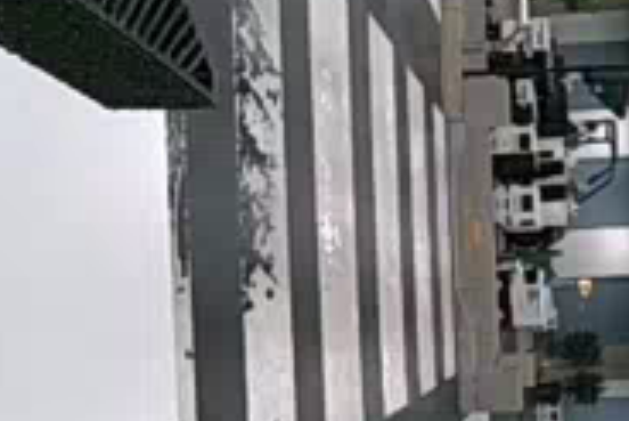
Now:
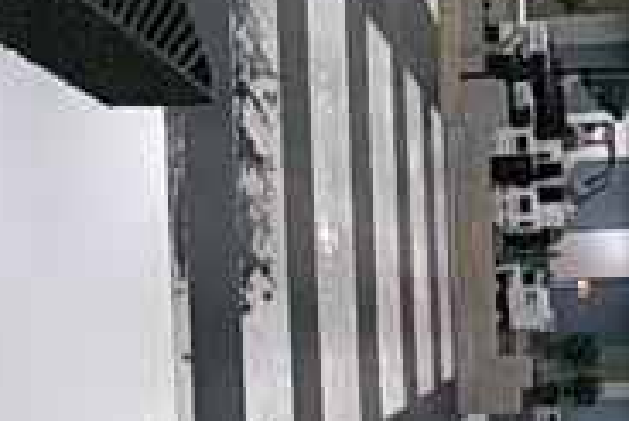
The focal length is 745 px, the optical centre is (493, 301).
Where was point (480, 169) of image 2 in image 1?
[482, 167]
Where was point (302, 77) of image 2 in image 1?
[304, 75]
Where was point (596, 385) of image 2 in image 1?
[598, 383]
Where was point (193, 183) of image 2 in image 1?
[194, 181]
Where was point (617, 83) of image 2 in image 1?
[618, 81]
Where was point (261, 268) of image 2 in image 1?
[263, 266]
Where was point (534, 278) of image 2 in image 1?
[536, 277]
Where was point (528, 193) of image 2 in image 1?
[530, 191]
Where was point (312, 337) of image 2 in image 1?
[314, 335]
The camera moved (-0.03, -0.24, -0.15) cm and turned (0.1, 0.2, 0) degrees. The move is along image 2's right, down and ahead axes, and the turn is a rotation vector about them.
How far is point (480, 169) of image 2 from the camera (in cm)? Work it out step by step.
Match in image 1: (482, 167)
Lens distortion: small
Without the rotation = (482, 167) rotated by (-0.1, -0.2, 0) degrees = (479, 168)
Shift in x = 479 - 480 = -1 px, too small to triangulate
Depth by eye ≈ 756.4 cm
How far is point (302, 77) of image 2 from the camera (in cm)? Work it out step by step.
Match in image 1: (304, 75)
Lens distortion: small
Without the rotation = (304, 75) rotated by (-0.1, -0.2, 0) degrees = (301, 76)
Shift in x = 301 - 302 = -1 px, too small to triangulate
Depth by eye ≈ 305.8 cm
